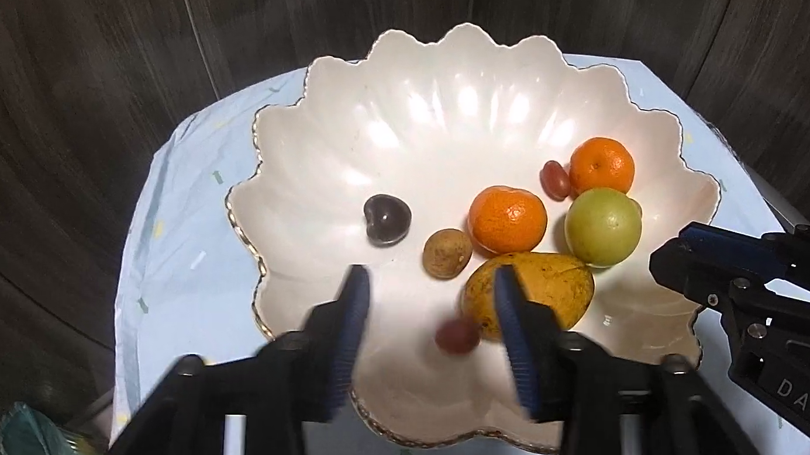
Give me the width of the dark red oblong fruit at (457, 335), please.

2.1 cm, roughly.

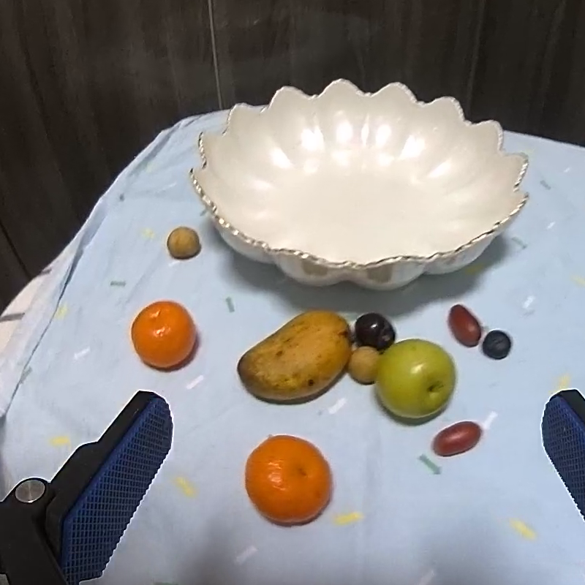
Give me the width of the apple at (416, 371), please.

4.5 cm, roughly.

